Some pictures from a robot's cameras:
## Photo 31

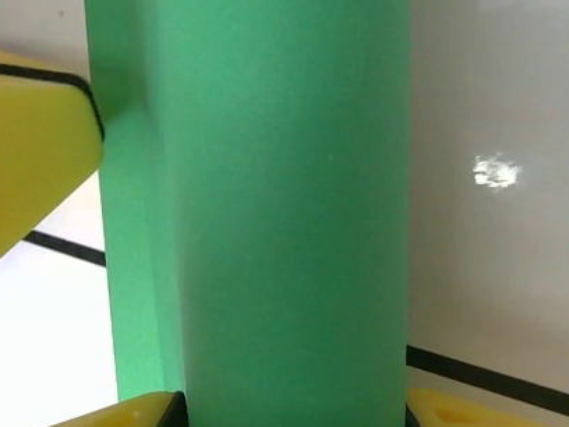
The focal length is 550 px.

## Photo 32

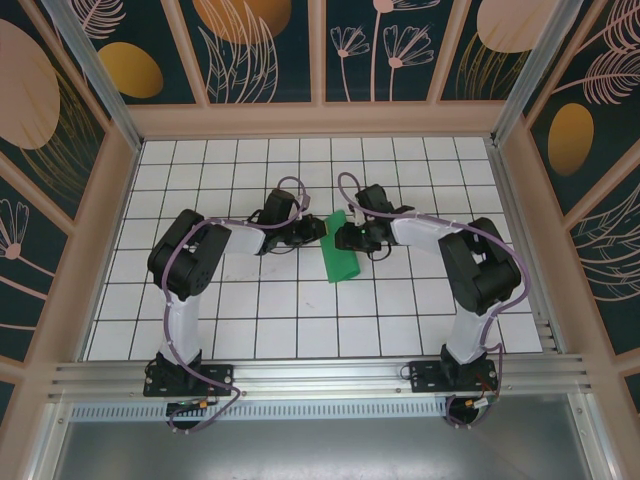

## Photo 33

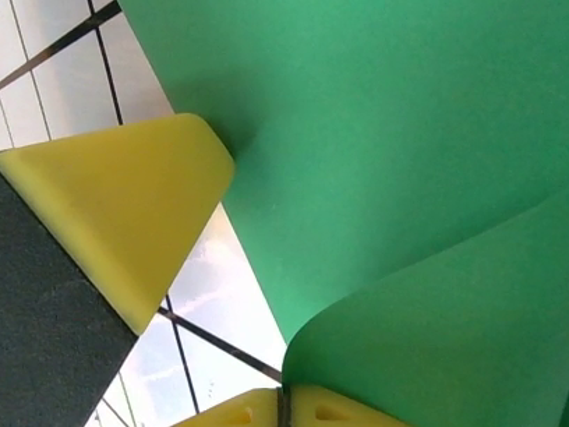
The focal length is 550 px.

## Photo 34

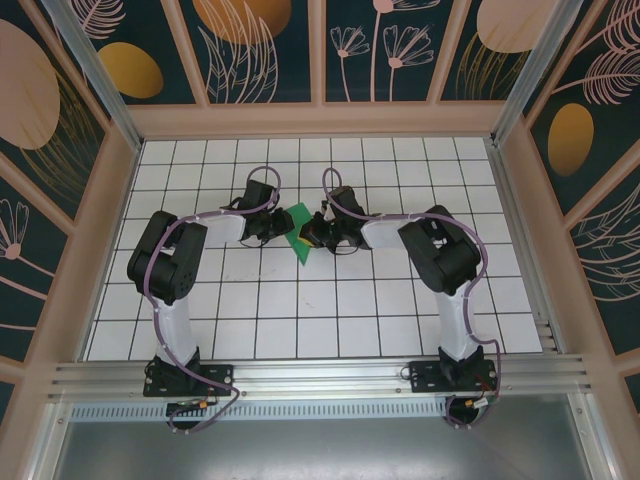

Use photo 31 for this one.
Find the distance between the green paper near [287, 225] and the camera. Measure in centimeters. 6cm
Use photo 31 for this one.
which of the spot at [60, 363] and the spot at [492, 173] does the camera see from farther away The spot at [60, 363]
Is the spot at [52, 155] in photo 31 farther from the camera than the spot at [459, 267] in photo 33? Yes
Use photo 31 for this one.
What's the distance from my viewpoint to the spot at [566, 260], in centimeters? 9cm
